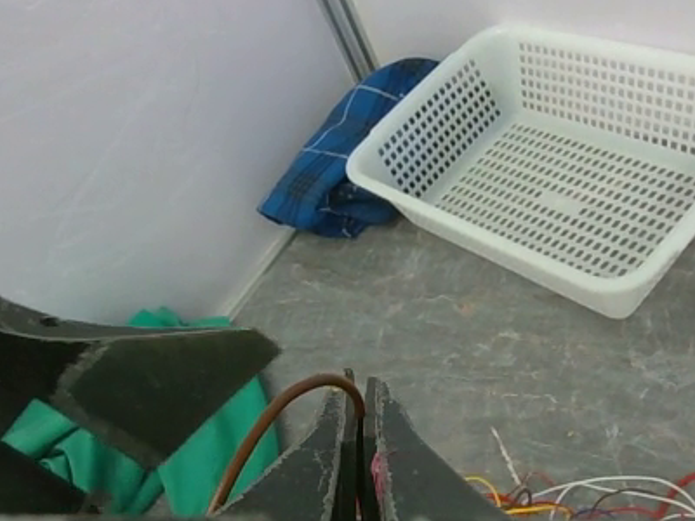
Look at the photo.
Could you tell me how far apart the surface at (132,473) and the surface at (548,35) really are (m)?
approximately 0.619 meters

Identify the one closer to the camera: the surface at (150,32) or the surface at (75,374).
the surface at (75,374)

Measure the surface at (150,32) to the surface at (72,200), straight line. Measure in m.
approximately 0.193 meters

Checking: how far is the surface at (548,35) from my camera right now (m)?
approximately 0.728 meters

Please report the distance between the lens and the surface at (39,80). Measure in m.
approximately 0.655 meters

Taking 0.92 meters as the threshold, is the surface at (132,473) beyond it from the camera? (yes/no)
no

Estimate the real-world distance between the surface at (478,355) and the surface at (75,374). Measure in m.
approximately 0.453 meters

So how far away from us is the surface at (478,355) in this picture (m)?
approximately 0.630 meters

